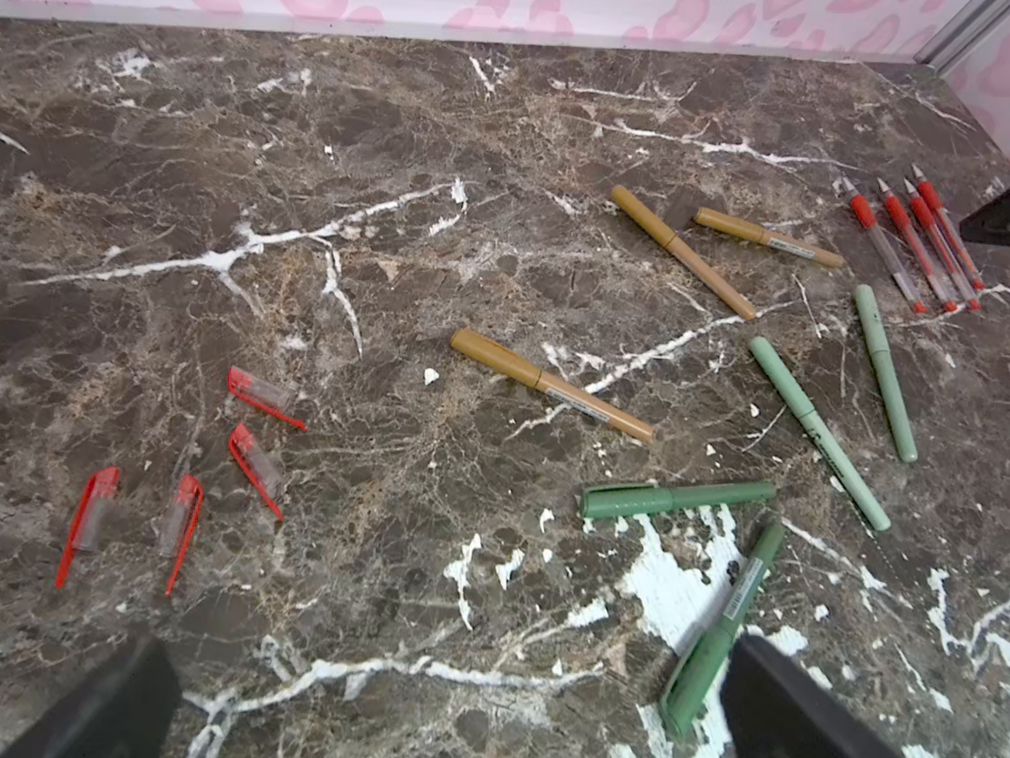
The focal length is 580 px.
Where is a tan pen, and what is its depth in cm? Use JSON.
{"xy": [478, 347], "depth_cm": 35.9}
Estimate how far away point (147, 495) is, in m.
0.287
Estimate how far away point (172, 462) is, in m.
0.296
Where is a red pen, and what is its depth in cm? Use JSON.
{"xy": [924, 188], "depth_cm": 57.5}
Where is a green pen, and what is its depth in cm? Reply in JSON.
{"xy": [762, 351], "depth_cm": 41.8}
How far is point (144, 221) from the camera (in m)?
0.353
